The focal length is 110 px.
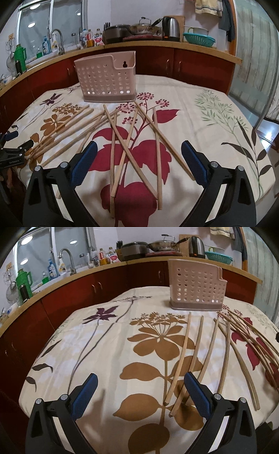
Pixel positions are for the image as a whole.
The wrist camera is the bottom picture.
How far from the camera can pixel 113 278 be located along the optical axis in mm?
745

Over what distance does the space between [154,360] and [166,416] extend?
0.292 feet

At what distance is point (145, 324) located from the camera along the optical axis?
0.249 metres

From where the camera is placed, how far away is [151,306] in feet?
1.048

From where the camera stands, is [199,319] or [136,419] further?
[199,319]

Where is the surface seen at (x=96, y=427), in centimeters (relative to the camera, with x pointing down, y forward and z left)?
(10.6, 9.8, 5.6)

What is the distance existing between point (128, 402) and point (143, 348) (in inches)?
3.83

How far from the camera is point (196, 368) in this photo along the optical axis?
145 mm

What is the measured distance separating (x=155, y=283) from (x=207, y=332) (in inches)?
30.11

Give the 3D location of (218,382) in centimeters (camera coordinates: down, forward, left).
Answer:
(5.6, 12.0, -11.6)

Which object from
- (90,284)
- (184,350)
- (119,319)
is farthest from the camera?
(90,284)

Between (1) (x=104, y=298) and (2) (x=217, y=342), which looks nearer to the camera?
(2) (x=217, y=342)

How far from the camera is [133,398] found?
12.8 centimetres

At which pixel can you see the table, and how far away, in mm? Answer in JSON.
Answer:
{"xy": [108, 349], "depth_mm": 202}

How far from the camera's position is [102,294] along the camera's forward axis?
715 millimetres

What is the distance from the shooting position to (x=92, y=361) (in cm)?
18.2

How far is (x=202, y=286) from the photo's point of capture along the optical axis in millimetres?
223

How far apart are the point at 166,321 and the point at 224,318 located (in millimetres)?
188
